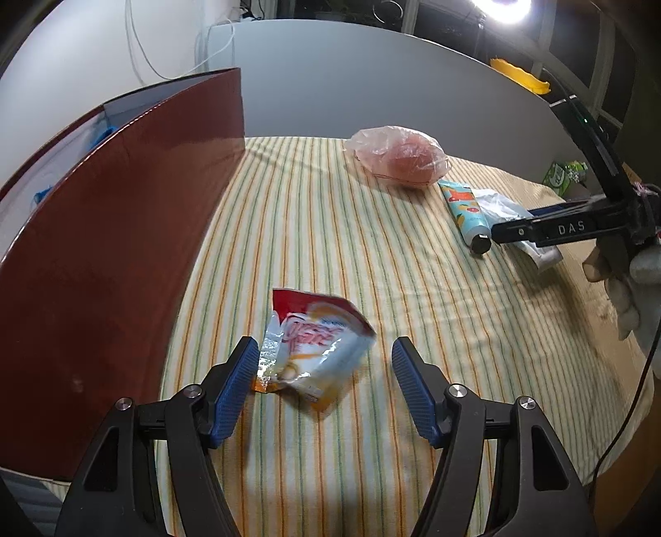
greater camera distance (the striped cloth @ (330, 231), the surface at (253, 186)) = The surface at (253, 186)
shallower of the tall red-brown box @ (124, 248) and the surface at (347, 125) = The tall red-brown box @ (124, 248)
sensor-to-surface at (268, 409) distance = 10.8 centimeters
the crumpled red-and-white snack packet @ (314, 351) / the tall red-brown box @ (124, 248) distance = 9.6 centimeters
